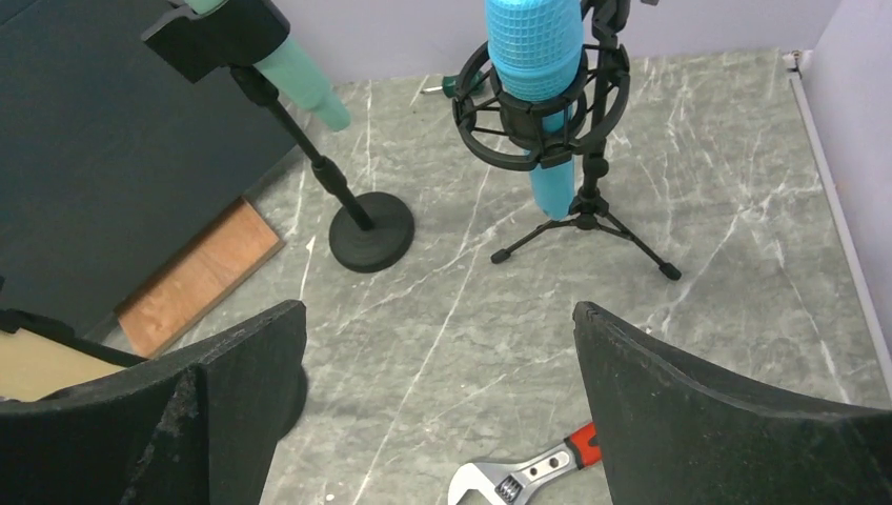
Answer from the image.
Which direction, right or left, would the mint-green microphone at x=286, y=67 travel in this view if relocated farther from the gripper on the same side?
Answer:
left
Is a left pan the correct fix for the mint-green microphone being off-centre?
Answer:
yes
